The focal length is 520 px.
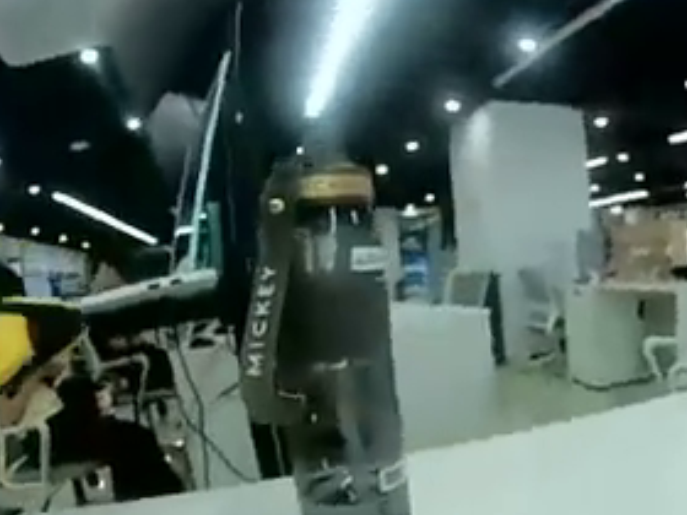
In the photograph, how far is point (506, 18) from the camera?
360.7 centimetres

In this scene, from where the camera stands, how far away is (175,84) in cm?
87.4

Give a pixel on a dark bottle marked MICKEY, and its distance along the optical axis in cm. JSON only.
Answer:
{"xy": [327, 356], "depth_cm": 27.5}

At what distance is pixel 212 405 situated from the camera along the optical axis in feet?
5.493

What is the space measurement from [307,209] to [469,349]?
1774 millimetres

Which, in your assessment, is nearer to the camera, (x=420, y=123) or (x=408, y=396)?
(x=408, y=396)

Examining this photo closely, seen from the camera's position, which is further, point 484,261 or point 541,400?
point 484,261

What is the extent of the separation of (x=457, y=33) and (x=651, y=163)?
8.773ft

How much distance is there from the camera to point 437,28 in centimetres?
383.8

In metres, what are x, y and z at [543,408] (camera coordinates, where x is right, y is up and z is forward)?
(1.255, -0.949, 3.000)

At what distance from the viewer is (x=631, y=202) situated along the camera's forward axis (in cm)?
490.0

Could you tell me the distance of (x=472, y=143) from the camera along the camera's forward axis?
4980mm

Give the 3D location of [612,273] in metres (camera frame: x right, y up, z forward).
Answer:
(2.058, -0.075, 3.630)

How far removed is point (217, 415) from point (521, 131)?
4191 millimetres

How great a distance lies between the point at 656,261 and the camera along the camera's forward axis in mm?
3496

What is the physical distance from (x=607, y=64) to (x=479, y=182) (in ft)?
5.511

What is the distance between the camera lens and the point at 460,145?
5.161 meters

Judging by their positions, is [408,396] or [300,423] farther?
[408,396]
